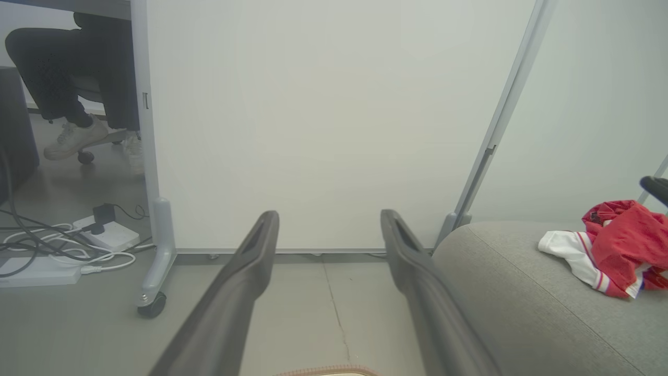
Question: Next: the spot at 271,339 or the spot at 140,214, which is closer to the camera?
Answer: the spot at 271,339

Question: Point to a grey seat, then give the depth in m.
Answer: 512,292, 0.462 m

